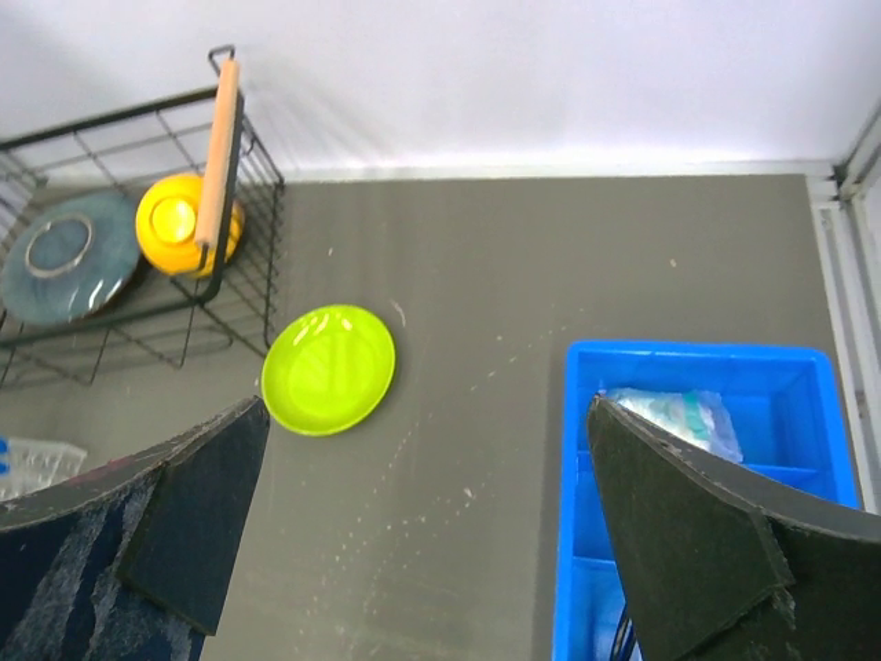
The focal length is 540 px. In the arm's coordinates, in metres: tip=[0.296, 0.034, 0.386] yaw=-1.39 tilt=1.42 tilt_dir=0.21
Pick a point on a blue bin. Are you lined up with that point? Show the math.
Blue bin: pixel (778, 393)
Going straight down, the gripper lands at: (516, 579)
Error right in the picture ≈ 0.244 m
Error up in the picture ≈ 0.139 m
Picture right, in the arm's axes = (cos(yaw), sin(yaw)) = (cos(-1.39), sin(-1.39)) = (0.180, -0.984)
Picture up, in the arm's axes = (-sin(yaw), cos(yaw)) = (0.984, 0.180)
Move = error right · picture right + error up · picture up = 0.244 · (0.180, -0.984) + 0.139 · (0.984, 0.180) = (0.181, -0.215) m
Target = tip + move = (0.296, 0.034) + (0.181, -0.215) = (0.477, -0.181) m
Distance to move = √(0.181² + (-0.215)²) = 0.281 m
Lined up (within 0.02 m)? 0.281 ≥ 0.02, so no
